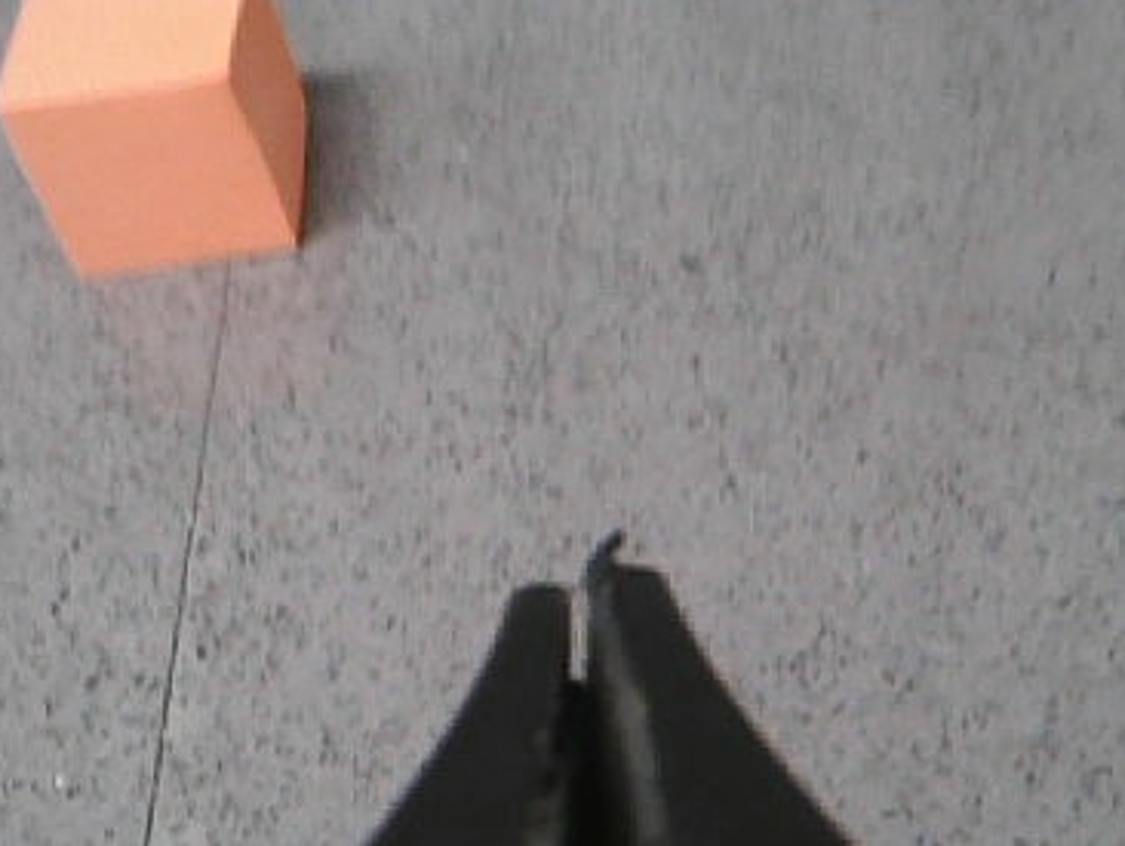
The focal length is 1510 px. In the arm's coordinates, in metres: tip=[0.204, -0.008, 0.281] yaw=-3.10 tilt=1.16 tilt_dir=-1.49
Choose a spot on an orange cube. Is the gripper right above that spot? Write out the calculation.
Orange cube: pixel (158, 106)
Going straight down, the gripper lands: below the image
Offset right in the image: about -0.115 m
Offset up in the image: about 0.237 m
Image right, in the arm's axes = (cos(yaw), sin(yaw)) = (cos(-3.10), sin(-3.10)) = (-0.999, -0.042)
Image up, in the arm's axes = (-sin(yaw), cos(yaw)) = (0.042, -0.999)
Move = offset right * image right + offset up * image up = -0.115 * (-0.999, -0.042) + 0.237 * (0.042, -0.999) = (0.125, -0.232) m
New position = tip + move = (0.204, -0.008) + (0.125, -0.232) = (0.329, -0.240) m
Distance to move = sqrt(0.125^2 + (-0.232)^2) = 0.264 m
Lined up (within 0.02 m)? 0.264 >= 0.02, so no
